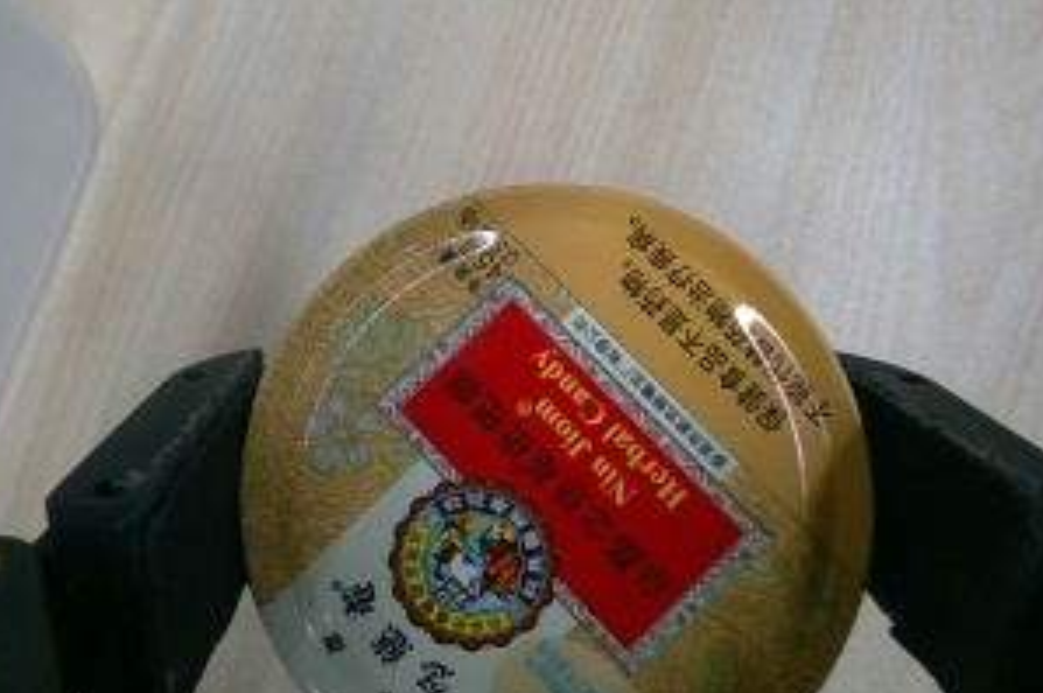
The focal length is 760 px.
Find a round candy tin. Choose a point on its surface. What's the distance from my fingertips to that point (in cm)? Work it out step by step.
Where the fingertips would meet: pixel (537, 400), depth ≈ 11.4 cm
Round candy tin: pixel (558, 502), depth ≈ 7.9 cm
Forward = object depth - fingertip depth = 7.9 - 11.4 = -3.5 cm
Right of the fingertips ≈ -0.1 cm
Down from the fingertips ≈ 0.8 cm
Straight-line distance = √(forward² + right² + down²) = √((-3.5)² + (-0.1)² + 0.8²) = 3.6 cm
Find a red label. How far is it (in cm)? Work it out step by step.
Pixel: (516, 414)
Edge pixels: (452, 356), (687, 591)
Apparent size = √((687 - 452)² + (591 - 356)²) = 332 px
Physical size ≈ 3.4 cm
Depth = focal length · physical size / apparent size = 760 · 3.4 / 332 = 7.8 cm
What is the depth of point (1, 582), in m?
0.062
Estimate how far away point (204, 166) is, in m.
0.143
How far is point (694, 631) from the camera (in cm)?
7.8
